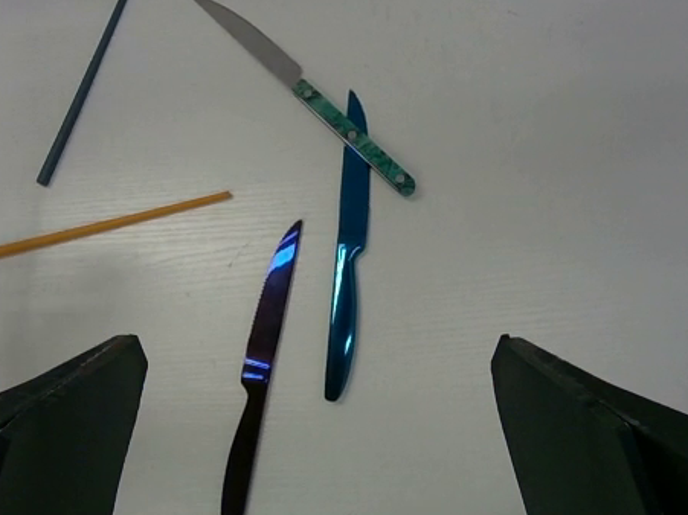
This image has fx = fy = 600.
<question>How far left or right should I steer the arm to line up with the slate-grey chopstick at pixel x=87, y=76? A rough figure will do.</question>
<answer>0.17 m left</answer>
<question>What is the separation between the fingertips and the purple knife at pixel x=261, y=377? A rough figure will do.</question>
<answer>0.25 m</answer>
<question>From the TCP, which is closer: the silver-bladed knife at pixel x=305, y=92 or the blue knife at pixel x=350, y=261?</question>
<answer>the blue knife</answer>
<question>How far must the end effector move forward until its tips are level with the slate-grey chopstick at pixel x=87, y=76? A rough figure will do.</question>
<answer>0.32 m</answer>
